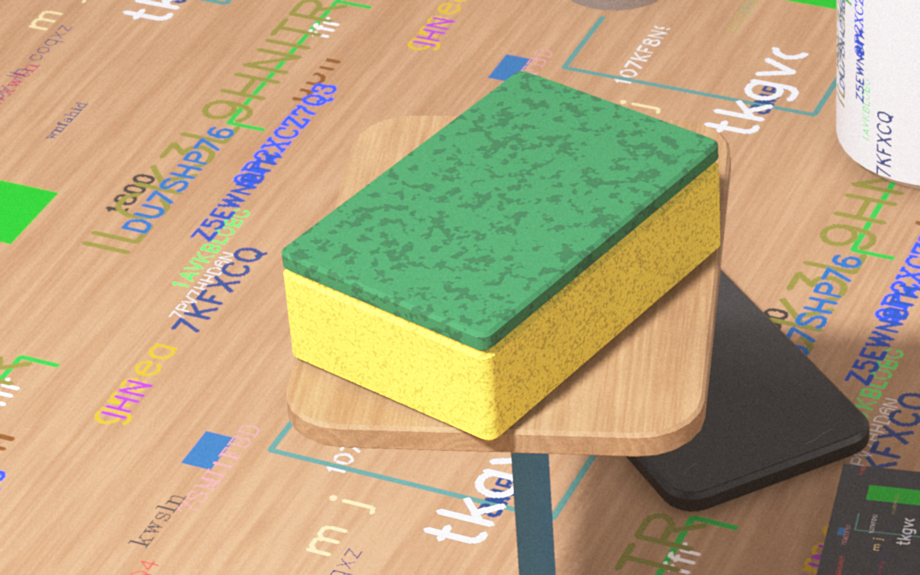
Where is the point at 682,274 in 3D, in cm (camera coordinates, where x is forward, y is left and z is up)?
(92.8, -6.2, 0.3)

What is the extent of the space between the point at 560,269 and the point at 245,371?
32.9 cm

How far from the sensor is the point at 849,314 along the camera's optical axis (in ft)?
3.92

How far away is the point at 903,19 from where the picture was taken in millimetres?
1206

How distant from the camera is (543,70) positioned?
52.65 inches

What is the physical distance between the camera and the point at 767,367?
115.8 cm

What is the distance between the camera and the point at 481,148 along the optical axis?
0.93 metres

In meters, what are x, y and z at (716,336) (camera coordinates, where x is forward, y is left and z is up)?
(1.174, -0.090, -0.017)

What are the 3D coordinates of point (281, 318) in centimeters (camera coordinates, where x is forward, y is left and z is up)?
(121.3, 6.5, -1.1)

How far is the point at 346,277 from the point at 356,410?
38mm

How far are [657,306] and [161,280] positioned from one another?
0.35 metres

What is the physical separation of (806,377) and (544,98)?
24.4 centimetres

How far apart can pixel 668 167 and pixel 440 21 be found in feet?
1.54

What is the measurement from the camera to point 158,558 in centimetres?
110.8

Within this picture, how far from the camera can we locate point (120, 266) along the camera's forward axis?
1.25m

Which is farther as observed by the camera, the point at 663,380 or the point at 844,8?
the point at 844,8

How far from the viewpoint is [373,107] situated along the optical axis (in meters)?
1.32

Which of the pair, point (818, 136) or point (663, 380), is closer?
point (663, 380)

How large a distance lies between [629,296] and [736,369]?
0.26 metres

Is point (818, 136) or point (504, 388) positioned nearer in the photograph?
point (504, 388)

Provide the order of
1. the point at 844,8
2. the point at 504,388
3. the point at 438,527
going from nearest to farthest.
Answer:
the point at 504,388 < the point at 438,527 < the point at 844,8

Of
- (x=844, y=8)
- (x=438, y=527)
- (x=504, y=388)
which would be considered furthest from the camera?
(x=844, y=8)

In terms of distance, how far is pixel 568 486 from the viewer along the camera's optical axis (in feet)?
3.69
